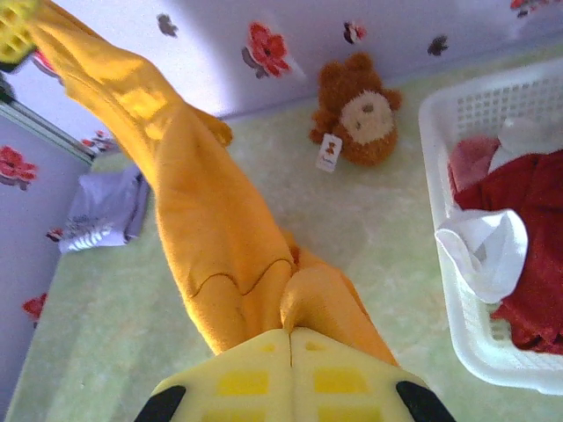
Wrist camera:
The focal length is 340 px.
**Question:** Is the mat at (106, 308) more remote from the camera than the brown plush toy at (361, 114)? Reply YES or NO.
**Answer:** YES.

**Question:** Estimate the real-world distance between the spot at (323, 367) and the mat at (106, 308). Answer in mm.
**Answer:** 711 millimetres.

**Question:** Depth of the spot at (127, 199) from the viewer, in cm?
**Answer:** 73.2 centimetres.

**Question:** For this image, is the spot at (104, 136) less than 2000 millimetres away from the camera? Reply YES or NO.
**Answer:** YES.

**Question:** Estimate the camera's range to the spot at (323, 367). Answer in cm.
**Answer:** 7.0 centimetres.

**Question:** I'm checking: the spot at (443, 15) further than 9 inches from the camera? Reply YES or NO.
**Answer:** YES.

